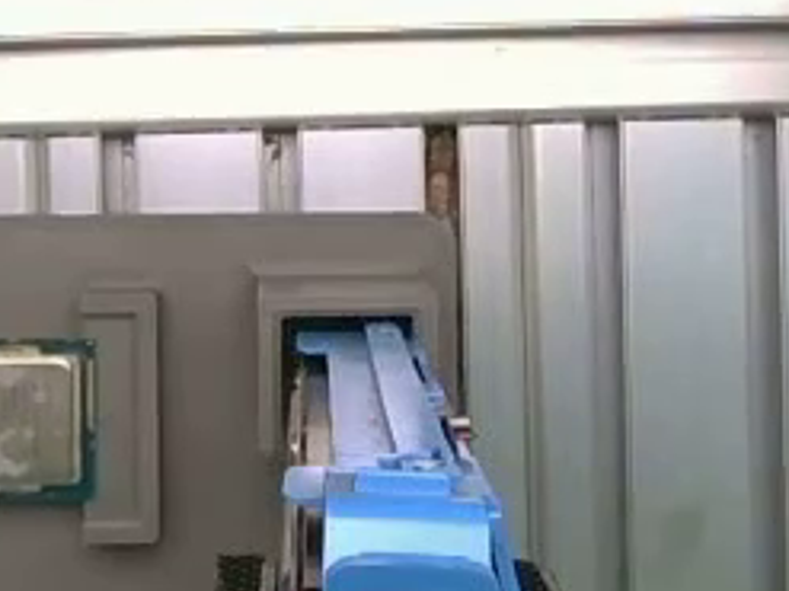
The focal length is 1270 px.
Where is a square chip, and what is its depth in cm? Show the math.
Location: (14, 429)
Opposite edges: (14, 343), (14, 496)
Apparent span = 496 − 343 = 153 px
True span ≈ 3.6 cm
Depth = focal length × true span / apparent span = 1270 × 3.6 / 153 = 29.9 cm
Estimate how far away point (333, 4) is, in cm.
31.3
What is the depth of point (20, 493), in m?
0.292
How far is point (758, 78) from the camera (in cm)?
31.6
